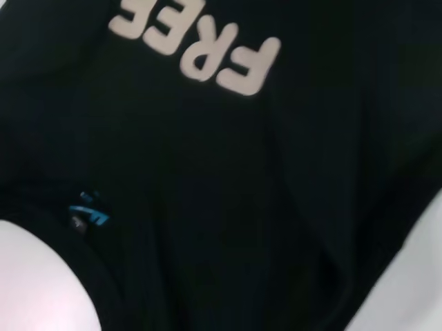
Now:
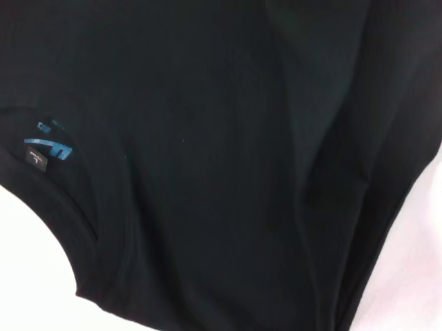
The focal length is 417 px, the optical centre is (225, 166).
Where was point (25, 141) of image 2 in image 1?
[70, 207]
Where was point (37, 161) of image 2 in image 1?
[78, 225]
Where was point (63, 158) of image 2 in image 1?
[99, 223]
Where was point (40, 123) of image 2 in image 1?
[83, 193]
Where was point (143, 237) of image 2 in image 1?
[164, 299]
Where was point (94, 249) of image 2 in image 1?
[120, 308]
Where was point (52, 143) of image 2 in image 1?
[92, 210]
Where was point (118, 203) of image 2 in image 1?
[144, 266]
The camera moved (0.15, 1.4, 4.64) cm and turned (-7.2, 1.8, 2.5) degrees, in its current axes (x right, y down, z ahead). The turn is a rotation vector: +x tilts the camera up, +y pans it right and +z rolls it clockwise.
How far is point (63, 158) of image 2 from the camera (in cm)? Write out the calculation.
Match in image 1: (99, 223)
Lens distortion: small
Corrected for the turn = (99, 223) rotated by (7.2, -1.8, -2.5) degrees = (87, 176)
Disparity in x = 87 − 63 = 24 px
Pixels from centre = 87 − 225 = -138 px
Depth = (focal length × move right − pixels from centre × move ahead) ÷ disparity = (417 × 0.15 − (-138) × 4.64) ÷ 24 = (62.55 − (-640.32)) ÷ 24 = 702.87 ÷ 24 = 29.3 cm
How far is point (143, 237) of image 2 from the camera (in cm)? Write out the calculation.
Match in image 1: (164, 299)
Lens distortion: small
Corrected for the turn = (164, 299) rotated by (7.2, -1.8, -2.5) degrees = (157, 246)
Disparity in x = 157 − 143 = 14 px
Pixels from centre = 157 − 225 = -68 px
Depth = (focal length × move right − pixels from centre × move ahead) ÷ disparity = (417 × 0.15 − (-68) × 4.64) ÷ 14 = (62.55 − (-315.52)) ÷ 14 = 378.07 ÷ 14 = 27.0 cm
